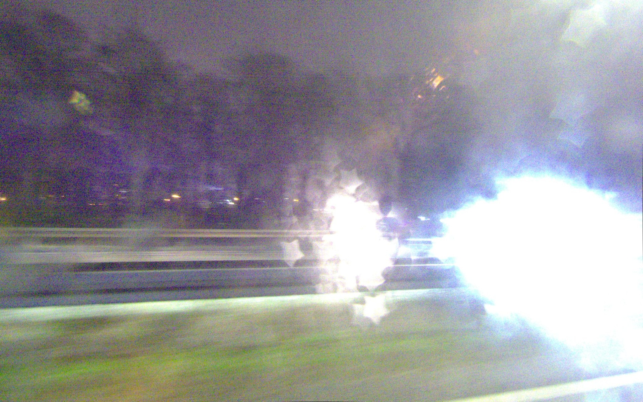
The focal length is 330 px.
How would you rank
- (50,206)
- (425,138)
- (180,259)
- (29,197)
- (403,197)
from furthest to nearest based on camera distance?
(403,197) > (425,138) > (50,206) > (29,197) > (180,259)

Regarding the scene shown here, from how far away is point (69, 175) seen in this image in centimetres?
2451

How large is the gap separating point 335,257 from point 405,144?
30.3 meters

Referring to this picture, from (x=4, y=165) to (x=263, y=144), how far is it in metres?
16.6

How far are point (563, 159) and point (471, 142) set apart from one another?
17.3 metres

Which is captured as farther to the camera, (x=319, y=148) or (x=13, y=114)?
(x=13, y=114)

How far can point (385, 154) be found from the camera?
19.0m

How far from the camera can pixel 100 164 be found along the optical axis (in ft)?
74.8

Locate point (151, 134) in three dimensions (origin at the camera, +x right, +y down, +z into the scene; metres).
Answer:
(-9.46, -3.64, 18.10)

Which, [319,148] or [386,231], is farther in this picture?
[319,148]

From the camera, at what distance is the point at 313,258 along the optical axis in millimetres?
10140

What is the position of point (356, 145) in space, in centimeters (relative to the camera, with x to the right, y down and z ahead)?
(170, -289, 1701)

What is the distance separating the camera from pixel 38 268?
757 cm

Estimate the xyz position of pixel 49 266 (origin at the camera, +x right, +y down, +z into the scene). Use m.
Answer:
(-6.49, 1.43, 7.79)

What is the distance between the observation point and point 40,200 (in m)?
17.9

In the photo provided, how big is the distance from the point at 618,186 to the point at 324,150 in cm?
2196

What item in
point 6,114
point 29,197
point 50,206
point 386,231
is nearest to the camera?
point 386,231

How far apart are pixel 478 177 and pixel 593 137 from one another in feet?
53.0

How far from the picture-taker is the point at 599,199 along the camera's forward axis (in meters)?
26.2

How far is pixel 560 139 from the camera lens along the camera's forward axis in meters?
41.6

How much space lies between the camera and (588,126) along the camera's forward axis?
46681 millimetres

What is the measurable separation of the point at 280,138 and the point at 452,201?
30697 millimetres
